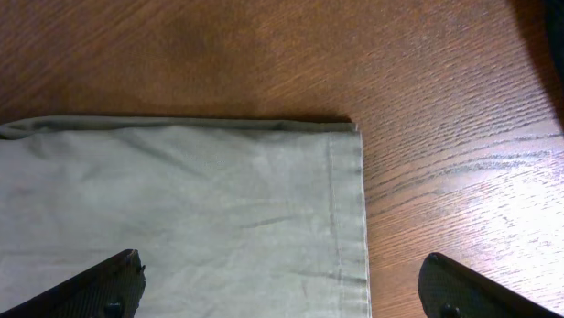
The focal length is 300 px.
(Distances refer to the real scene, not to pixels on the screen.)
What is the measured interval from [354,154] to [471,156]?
0.227 feet

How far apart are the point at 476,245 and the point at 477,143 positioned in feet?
0.231

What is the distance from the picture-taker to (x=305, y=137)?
190 mm

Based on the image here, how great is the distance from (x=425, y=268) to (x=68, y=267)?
0.287 m

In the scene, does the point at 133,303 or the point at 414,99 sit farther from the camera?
the point at 414,99

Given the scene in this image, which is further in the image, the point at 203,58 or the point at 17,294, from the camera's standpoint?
the point at 17,294

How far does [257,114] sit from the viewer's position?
18.9cm

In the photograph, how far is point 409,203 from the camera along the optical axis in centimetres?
19.4

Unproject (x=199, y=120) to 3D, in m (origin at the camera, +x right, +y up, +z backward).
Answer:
(-0.055, 0.025, -0.196)

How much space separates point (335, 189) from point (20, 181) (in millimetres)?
246

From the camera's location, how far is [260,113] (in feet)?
0.620

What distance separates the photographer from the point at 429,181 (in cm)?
18.7

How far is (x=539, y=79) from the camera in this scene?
0.530 feet

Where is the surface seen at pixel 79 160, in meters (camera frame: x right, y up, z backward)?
(-0.151, -0.001, -0.220)

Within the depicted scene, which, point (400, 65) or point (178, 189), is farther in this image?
point (178, 189)

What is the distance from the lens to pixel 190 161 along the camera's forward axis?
20.6cm

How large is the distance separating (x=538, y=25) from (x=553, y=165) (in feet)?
0.265

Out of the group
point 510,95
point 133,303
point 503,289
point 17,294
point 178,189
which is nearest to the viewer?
point 503,289

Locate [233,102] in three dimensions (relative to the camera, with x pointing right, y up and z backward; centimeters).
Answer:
(-3.1, 3.6, -18.9)

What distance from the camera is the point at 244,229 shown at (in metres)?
0.217

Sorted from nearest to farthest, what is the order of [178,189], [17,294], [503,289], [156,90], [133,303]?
[503,289]
[133,303]
[156,90]
[178,189]
[17,294]

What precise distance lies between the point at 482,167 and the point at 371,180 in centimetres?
6.6

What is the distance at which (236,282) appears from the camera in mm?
233
